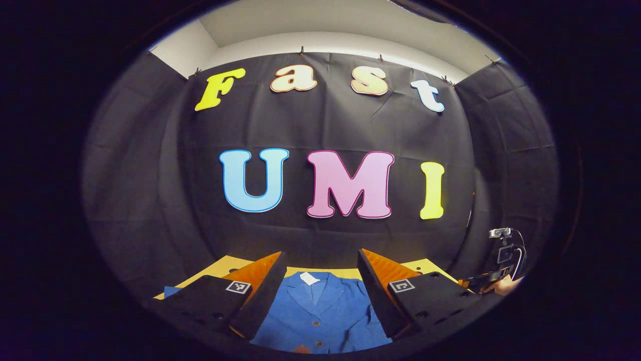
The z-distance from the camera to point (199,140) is 0.613m.
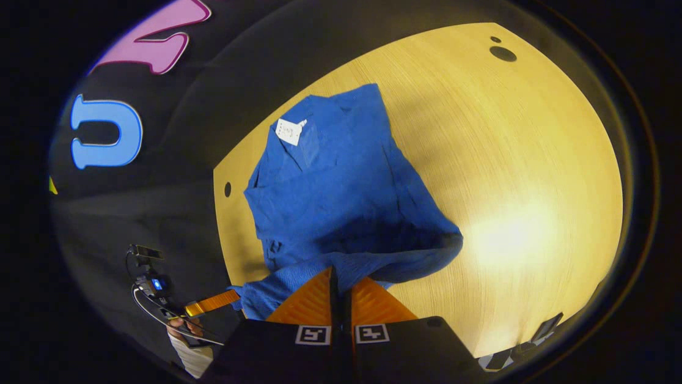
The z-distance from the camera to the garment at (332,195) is 0.342m.
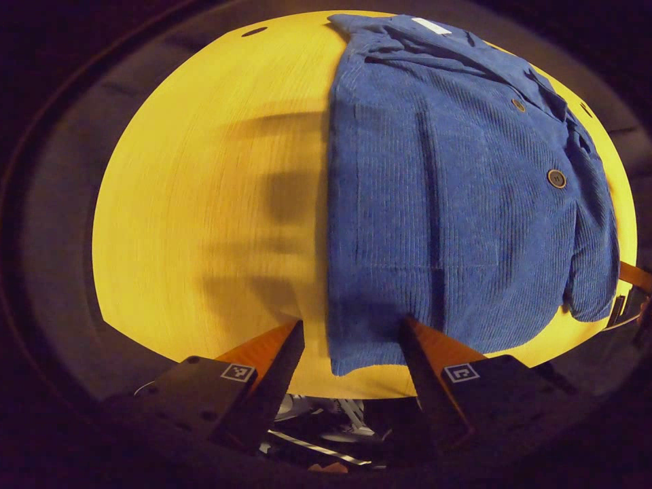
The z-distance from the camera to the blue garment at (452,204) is 0.124m.
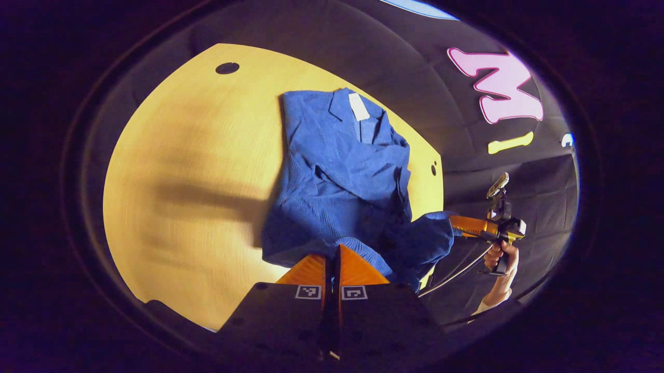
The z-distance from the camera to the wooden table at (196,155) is 0.204m.
